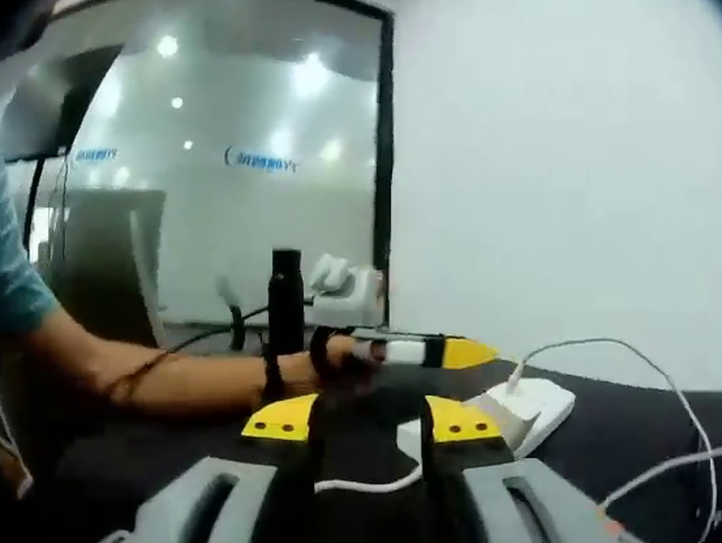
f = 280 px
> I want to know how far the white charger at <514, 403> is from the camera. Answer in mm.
160 millimetres
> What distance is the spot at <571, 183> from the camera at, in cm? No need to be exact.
38 centimetres
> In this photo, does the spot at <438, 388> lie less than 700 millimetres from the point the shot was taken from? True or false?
true
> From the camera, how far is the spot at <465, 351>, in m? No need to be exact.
0.24 metres
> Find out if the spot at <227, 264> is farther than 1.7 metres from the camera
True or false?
false
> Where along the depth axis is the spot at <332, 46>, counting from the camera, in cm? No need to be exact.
89 centimetres
